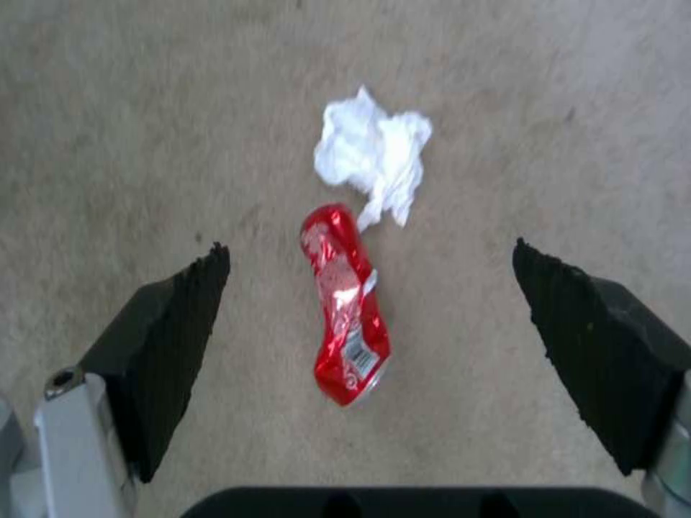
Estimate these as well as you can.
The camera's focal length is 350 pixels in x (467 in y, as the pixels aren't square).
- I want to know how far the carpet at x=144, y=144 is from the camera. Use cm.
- It's roughly 35.6 cm from the lens.
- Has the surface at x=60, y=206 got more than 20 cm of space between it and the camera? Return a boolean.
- True
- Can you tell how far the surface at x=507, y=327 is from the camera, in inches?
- The depth is 13.2 in.
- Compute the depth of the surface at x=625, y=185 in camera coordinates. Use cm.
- Roughly 36.2 cm from the viewpoint.
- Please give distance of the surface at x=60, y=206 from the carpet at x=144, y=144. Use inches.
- That's roughly 3.6 in.
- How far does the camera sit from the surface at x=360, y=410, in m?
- Around 0.319 m.
